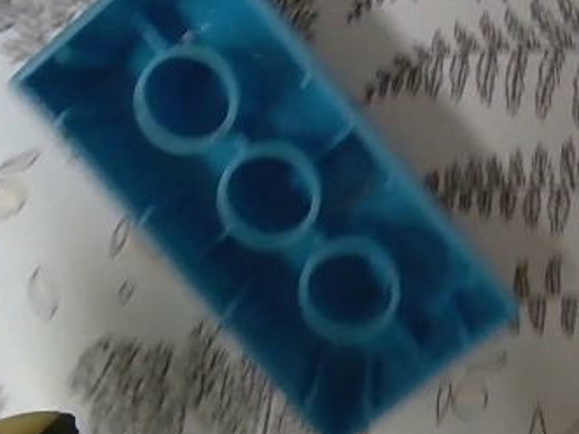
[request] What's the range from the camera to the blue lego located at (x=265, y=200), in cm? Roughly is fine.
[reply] 9 centimetres.
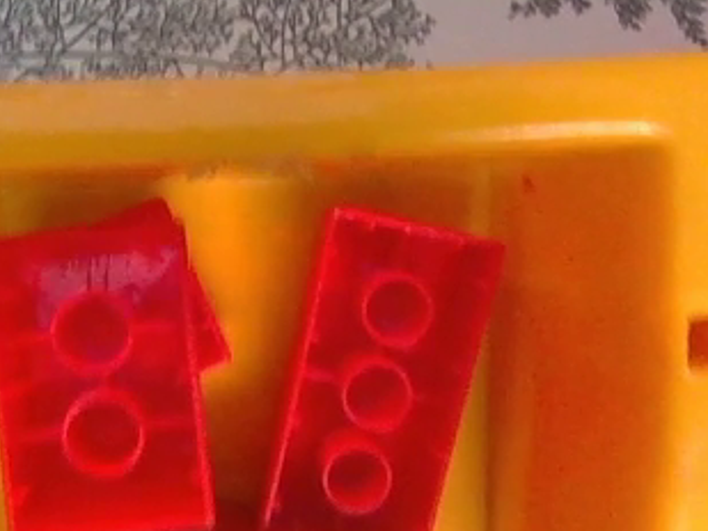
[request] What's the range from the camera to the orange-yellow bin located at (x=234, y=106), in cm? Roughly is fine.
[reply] 10 centimetres.
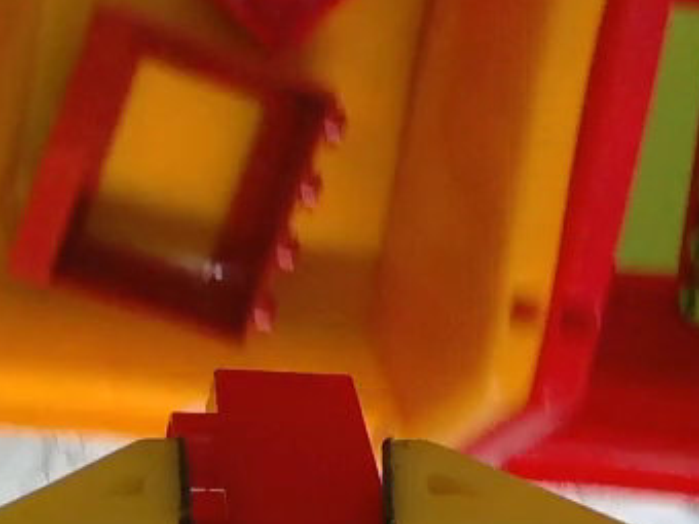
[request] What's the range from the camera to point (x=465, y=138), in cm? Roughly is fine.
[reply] 17 centimetres.
